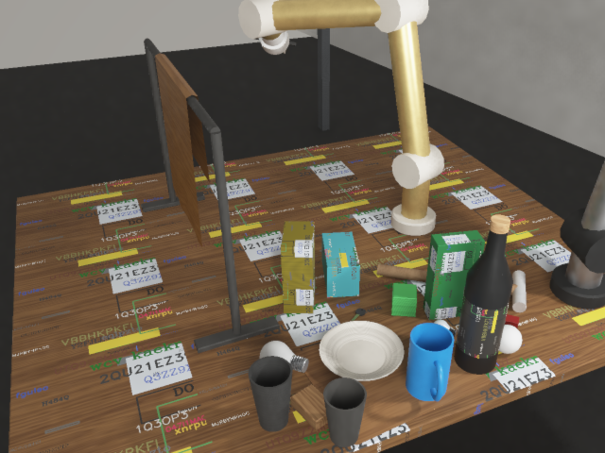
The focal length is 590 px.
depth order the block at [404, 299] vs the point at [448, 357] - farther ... The block at [404, 299]
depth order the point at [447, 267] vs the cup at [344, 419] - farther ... The point at [447, 267]
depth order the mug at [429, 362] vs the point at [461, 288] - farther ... The point at [461, 288]
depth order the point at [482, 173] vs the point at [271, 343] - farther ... The point at [482, 173]
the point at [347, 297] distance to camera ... 48.3 inches
